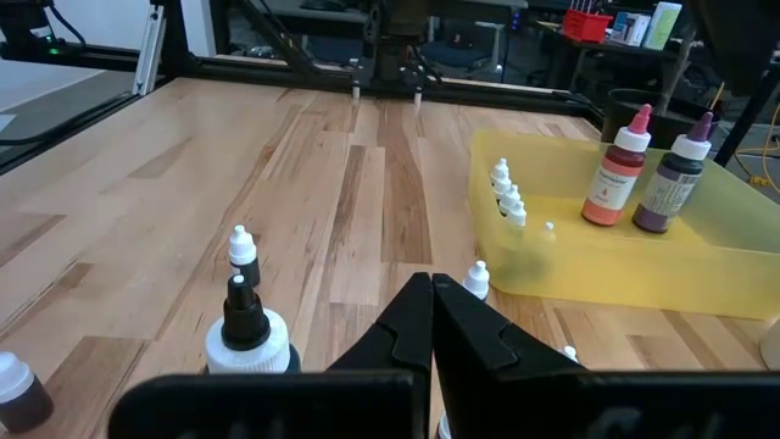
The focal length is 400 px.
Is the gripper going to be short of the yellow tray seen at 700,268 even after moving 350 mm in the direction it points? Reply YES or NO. NO
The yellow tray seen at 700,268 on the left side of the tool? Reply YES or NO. NO
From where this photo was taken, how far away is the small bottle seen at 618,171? Its depth is about 370 mm.
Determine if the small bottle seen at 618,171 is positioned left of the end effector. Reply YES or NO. NO
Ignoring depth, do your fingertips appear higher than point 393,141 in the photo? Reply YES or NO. NO.
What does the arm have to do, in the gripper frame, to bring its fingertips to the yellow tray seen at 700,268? Go 210 mm right, 76 mm down and 158 mm forward.
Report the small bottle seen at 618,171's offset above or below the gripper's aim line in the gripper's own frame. Shift 31 mm down.
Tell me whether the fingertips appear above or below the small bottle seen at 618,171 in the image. In the image, the fingertips are below the small bottle seen at 618,171.
